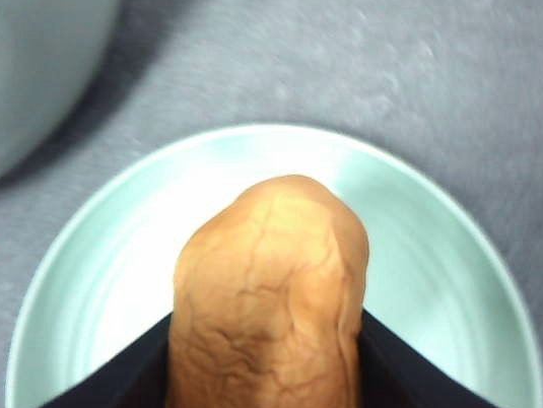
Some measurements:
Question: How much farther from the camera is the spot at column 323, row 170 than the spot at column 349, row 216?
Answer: About 85 millimetres.

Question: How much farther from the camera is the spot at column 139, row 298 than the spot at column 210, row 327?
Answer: About 108 millimetres.

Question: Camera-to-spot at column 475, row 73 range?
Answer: About 215 millimetres.

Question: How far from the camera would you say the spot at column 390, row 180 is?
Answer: About 187 millimetres.

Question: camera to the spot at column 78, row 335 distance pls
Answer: About 201 millimetres.

